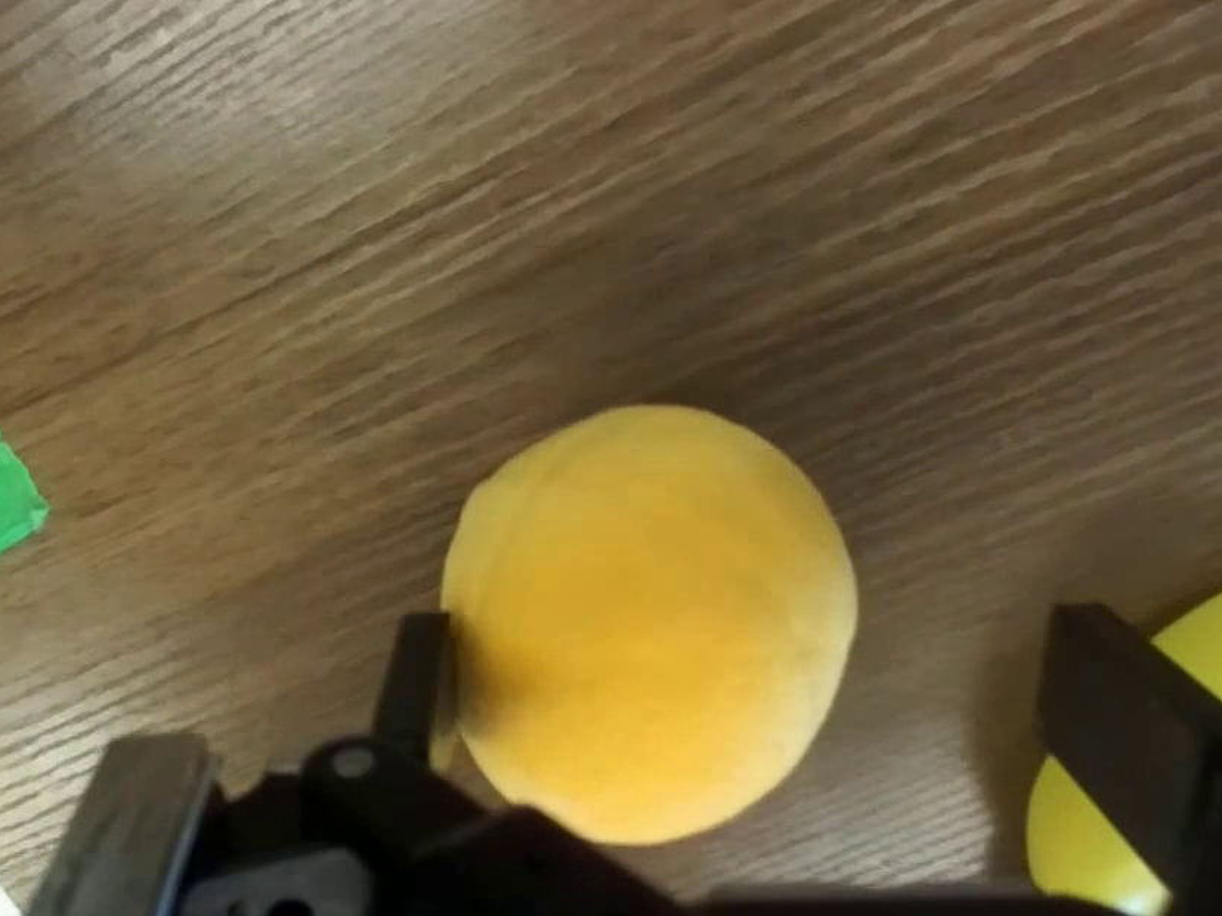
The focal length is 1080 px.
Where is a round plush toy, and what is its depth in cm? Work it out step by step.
Position in the image: (647, 588)
Edges: (622, 409), (683, 834)
Size in the image = √((683 − 622)² + (834 − 409)²) = 429 px
Actual size ≈ 6.6 cm
Distance = focal length × actual size ÷ size in the image = 1080 × 6.6 ÷ 429 = 16.6 cm
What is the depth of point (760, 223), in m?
0.193
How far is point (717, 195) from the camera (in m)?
0.191
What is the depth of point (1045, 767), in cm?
20.8
